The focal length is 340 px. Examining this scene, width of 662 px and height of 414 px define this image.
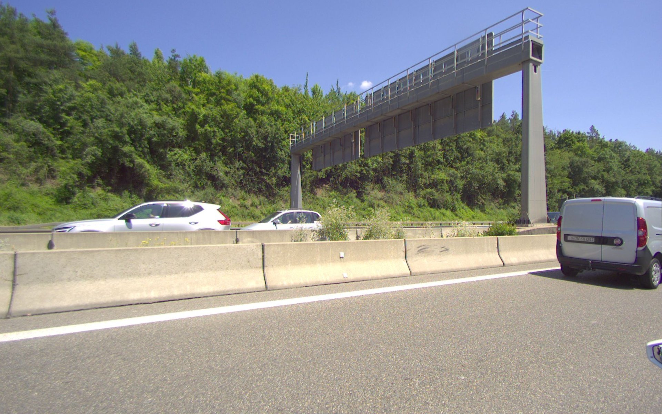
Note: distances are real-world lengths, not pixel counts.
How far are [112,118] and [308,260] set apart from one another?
29.6 meters

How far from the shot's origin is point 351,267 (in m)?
7.28

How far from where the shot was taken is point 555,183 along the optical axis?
2476 inches

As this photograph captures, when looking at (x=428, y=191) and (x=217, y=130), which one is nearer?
(x=217, y=130)

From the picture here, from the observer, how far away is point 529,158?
40.5 feet

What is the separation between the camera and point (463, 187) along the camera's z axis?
4928 centimetres

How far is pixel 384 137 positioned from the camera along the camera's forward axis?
21.2m

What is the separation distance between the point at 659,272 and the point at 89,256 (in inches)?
492

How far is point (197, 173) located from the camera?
32917 millimetres

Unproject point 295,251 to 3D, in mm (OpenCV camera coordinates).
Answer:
(-749, 806, 6732)

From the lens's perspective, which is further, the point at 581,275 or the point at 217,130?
the point at 217,130

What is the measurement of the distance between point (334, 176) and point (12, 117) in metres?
32.3

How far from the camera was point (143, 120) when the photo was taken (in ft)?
96.1

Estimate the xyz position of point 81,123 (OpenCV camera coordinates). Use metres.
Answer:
(-21.66, -7.09, 29.13)

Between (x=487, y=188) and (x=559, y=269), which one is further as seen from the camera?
(x=487, y=188)

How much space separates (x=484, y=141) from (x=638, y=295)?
54.4 metres

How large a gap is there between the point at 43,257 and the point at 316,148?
2495cm

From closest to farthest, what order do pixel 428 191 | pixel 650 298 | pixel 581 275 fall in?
pixel 650 298
pixel 581 275
pixel 428 191

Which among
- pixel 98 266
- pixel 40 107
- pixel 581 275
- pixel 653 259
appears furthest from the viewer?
pixel 40 107

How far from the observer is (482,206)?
5045 centimetres

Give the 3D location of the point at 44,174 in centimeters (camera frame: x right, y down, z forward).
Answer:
(-2415, -286, 2843)

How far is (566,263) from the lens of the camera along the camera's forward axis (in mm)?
7628

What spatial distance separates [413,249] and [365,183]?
38.8 meters
